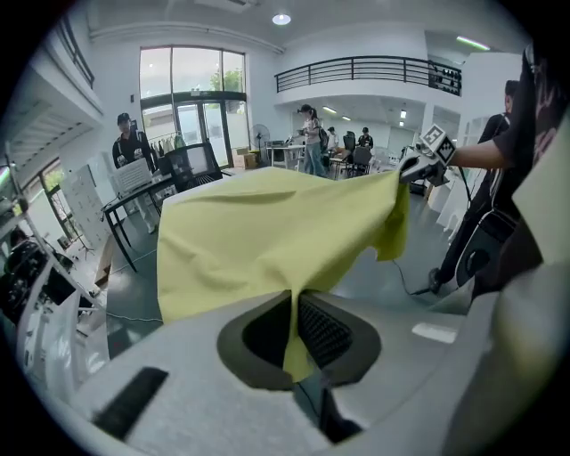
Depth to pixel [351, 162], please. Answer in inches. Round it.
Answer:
About 122 in from the camera.
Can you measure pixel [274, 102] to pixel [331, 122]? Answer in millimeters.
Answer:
That's roughly 3322 mm.
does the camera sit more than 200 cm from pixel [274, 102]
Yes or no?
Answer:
Yes
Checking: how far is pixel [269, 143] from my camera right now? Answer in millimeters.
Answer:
I'd say 4481 mm.
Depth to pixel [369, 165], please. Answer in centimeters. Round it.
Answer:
Depth: 288 cm.
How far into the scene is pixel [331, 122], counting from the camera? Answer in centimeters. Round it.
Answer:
Around 595 cm.
